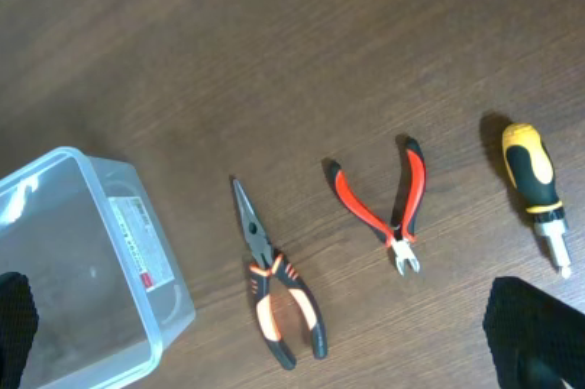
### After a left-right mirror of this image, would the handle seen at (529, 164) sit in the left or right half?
left

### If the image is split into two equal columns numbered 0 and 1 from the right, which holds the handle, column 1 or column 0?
column 0

